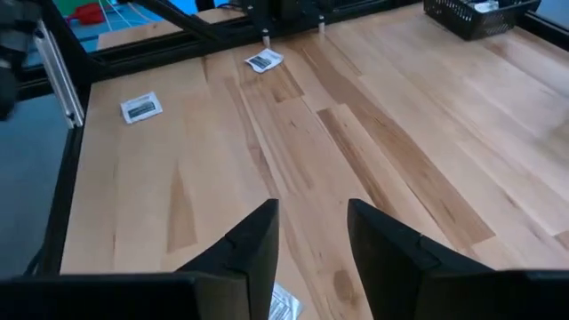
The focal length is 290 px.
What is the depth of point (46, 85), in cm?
45.7
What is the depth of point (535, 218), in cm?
27.3
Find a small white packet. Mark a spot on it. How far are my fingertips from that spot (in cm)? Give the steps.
Where the fingertips would meet: pixel (317, 209), depth ≈ 10.9 cm
Small white packet: pixel (143, 107), depth ≈ 42.5 cm
Forward = object depth − fingertip depth = 42.5 − 10.9 = 31.6 cm
Right of the fingertips ≈ -22.6 cm
Down from the fingertips ≈ -9.8 cm
Straight-line distance = √(forward² + right² + down²) = √(31.6² + (-22.6)² + (-9.8)²) = 40.1 cm
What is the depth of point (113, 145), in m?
0.380
